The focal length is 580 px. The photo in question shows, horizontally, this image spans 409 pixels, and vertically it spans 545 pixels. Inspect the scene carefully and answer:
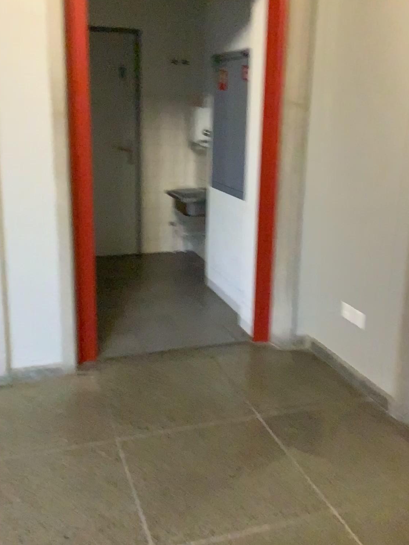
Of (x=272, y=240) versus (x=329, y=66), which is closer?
(x=329, y=66)

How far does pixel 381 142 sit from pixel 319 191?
59cm

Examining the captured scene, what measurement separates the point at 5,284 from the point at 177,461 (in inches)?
49.1

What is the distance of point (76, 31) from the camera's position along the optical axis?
110 inches

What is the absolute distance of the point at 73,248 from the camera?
9.97ft

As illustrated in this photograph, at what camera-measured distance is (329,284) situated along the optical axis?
131 inches

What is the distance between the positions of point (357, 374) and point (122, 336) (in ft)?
4.72

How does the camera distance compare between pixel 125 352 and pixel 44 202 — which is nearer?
pixel 44 202

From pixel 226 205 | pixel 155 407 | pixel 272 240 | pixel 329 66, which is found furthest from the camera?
pixel 226 205

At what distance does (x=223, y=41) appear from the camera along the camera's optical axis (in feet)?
13.2

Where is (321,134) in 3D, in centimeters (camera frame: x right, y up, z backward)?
(66, 77, -322)

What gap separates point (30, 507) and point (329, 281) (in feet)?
6.47

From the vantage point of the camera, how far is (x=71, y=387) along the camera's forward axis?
2.99 metres

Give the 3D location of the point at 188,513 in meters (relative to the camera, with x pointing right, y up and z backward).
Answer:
(-0.06, -0.86, -2.12)

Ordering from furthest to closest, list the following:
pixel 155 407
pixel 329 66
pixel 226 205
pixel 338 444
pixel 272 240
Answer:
pixel 226 205, pixel 272 240, pixel 329 66, pixel 155 407, pixel 338 444

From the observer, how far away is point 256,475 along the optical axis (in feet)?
7.70

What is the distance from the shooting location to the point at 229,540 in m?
2.00

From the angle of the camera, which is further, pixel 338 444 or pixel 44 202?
pixel 44 202

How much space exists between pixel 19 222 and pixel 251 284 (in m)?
1.45

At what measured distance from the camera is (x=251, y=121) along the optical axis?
138 inches

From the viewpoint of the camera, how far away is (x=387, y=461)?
8.08ft

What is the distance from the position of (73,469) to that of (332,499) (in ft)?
3.31

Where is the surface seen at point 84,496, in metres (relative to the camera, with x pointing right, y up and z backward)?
(-0.44, -0.83, -2.19)
